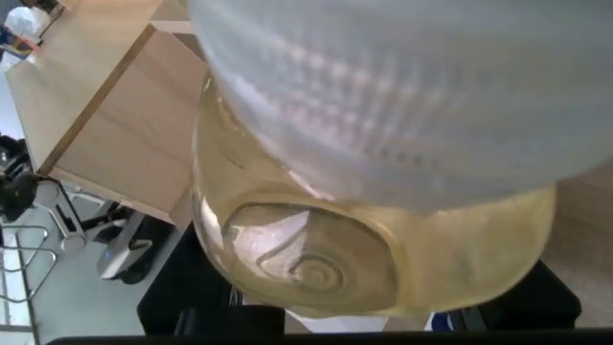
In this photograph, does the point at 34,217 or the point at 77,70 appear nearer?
the point at 77,70

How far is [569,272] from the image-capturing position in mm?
296

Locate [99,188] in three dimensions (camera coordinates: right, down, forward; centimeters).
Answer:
(-40.1, 3.4, 60.1)

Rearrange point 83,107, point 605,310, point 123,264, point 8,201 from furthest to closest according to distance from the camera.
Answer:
1. point 123,264
2. point 8,201
3. point 83,107
4. point 605,310

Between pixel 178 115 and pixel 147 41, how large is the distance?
0.150 metres

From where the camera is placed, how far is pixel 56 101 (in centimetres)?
65.6

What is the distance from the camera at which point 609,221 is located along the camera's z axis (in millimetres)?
297

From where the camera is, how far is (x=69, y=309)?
6.525ft

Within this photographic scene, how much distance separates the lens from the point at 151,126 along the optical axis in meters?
0.629

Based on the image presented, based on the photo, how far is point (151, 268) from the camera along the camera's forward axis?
1.705 m

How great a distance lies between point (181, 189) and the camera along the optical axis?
2.332ft

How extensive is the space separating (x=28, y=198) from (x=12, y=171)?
291 millimetres

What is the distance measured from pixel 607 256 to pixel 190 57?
0.687 metres

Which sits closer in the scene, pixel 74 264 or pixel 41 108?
pixel 41 108

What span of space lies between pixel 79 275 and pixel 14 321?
588 mm

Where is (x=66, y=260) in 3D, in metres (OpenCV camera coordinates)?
(-1.760, 0.659, 2.269)

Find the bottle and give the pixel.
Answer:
(364, 239)

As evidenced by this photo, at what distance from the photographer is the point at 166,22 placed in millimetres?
522
